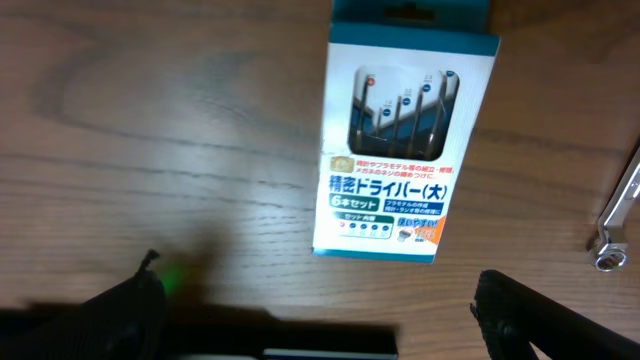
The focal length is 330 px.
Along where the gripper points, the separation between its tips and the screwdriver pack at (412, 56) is 8 cm.
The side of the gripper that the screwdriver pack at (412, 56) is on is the right.
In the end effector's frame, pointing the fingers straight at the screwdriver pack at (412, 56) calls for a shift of 4 cm to the right and 6 cm up.
